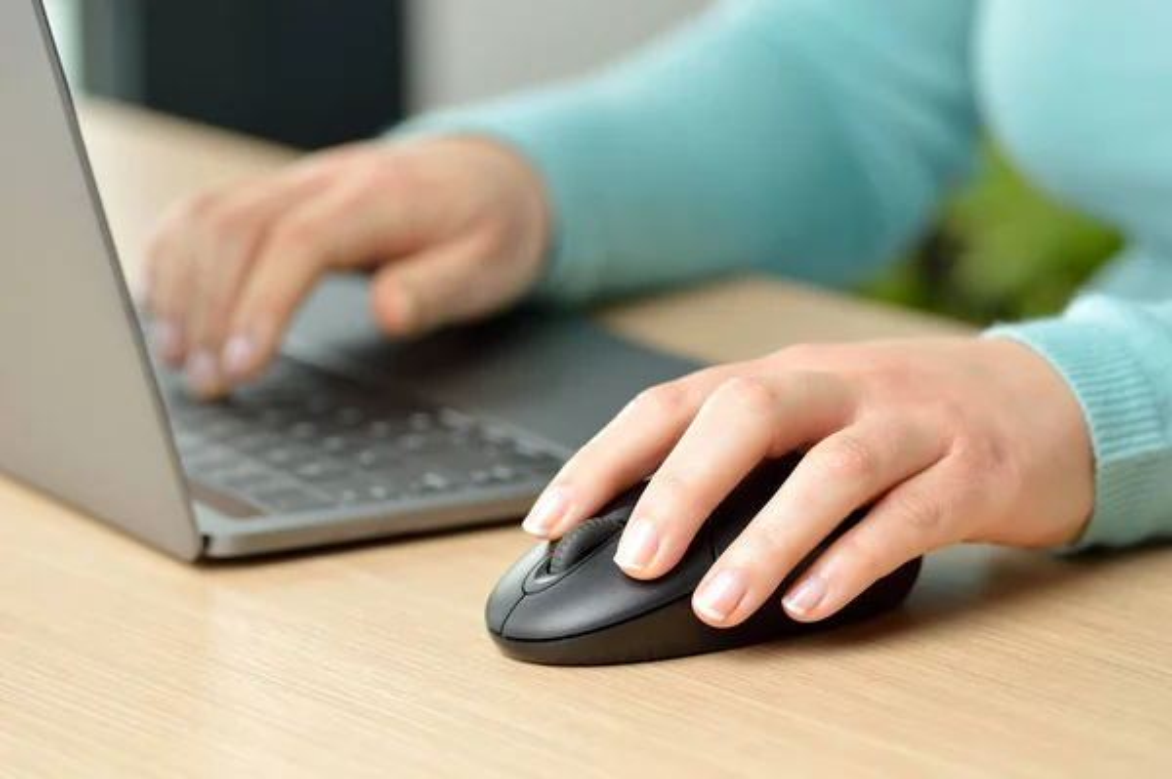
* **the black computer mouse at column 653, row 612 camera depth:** 70 cm
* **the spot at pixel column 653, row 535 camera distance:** 70 cm
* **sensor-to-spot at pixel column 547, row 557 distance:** 72 cm
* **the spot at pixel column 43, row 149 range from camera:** 72 cm
